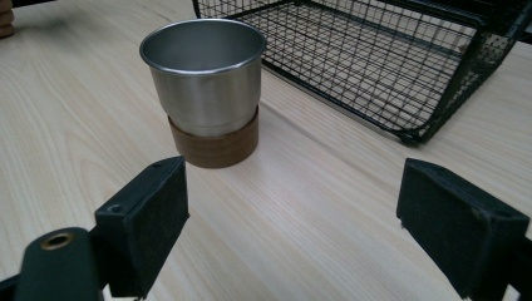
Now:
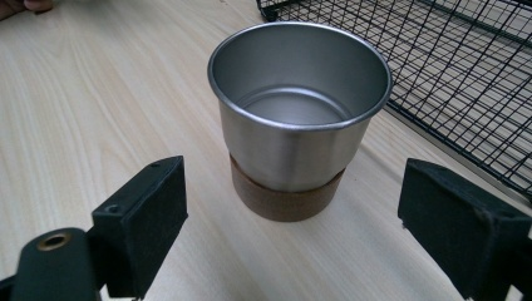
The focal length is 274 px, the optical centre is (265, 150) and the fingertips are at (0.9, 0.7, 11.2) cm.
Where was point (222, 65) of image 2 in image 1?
[153, 49]
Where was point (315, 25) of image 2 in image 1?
[219, 20]
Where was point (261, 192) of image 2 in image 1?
[192, 140]
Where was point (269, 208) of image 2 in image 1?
[202, 156]
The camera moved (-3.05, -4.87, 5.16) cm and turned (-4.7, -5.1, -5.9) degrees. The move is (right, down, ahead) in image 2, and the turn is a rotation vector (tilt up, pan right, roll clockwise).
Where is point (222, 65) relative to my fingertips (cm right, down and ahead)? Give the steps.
In image 1: (153, 49)
Lens distortion: small
Corrected for the turn = (153, 49) rotated by (4.7, 5.1, 5.9) degrees = (189, 16)
Shift in y = 16 - 65 = -49 px
Pixels from centre = 16 - 150 = -134 px
Depth = (focal length * move down - pixels from centre * move ahead) / shift = (274 * (-4.87) - (-134) * 5.16) / (-49) = (-1334.38 - (-691.44)) / (-49) = -642.94 / (-49) = 13.1 cm
Right of the camera = (x - centre x) * depth / focal length = (222 - 265) * 13.1 / 274 = -2.1 cm
Down from the camera = (y - centre y) * depth / focal length = (65 - 150) * 13.1 / 274 = -4.1 cm
Offset = (right, down, depth) - fingertips = (-2.1, -4.1, 13.1) - (0.9, 0.7, 11.2) = (-3.0, -4.8, 1.9) cm
Between the fingers? no
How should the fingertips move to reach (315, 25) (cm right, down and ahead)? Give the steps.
In image 1: (219, 20)
Lens distortion: small
Corrected for the turn = (219, 20) rotated by (4.7, 5.1, 5.9) degrees = (257, -10)
Shift in x = 257 - 315 = -58 px
Pixels from centre = 257 - 265 = -8 px
Depth = (focal length * move right - pixels from centre * move ahead) / shift = (274 * (-3.05) - (-8) * 5.16) / (-58) = (-835.7 - (-41.28)) / (-58) = -794.42 / (-58) = 13.7 cm
Right of the camera = (x - centre x) * depth / focal length = (315 - 265) * 13.7 / 274 = 2.5 cm
Down from the camera = (y - centre y) * depth / focal length = (25 - 150) * 13.7 / 274 = -6.2 cm
Offset = (right, down, depth) - fingertips = (2.5, -6.2, 13.7) - (0.9, 0.7, 11.2) = (1.6, -6.9, 2.5) cm
Between the fingers? no
